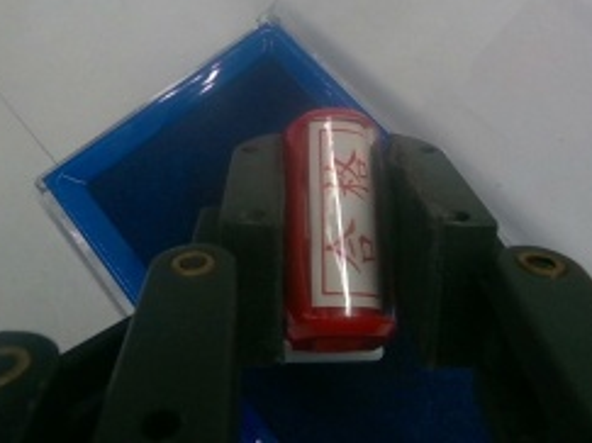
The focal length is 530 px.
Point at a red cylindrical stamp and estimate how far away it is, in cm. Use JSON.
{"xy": [339, 322], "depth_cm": 8.1}
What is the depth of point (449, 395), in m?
0.126
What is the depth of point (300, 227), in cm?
8.7
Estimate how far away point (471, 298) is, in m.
0.074
